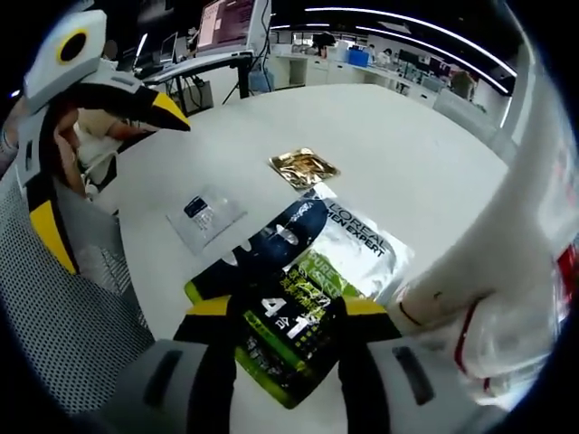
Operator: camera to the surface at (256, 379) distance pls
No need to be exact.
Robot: Close to 85 mm.
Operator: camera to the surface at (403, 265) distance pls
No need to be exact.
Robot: Close to 137 mm.
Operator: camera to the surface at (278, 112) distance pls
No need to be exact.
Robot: Close to 339 mm.
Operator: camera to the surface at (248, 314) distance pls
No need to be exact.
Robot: Close to 113 mm.
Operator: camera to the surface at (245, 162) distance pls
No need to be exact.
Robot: Close to 224 mm.
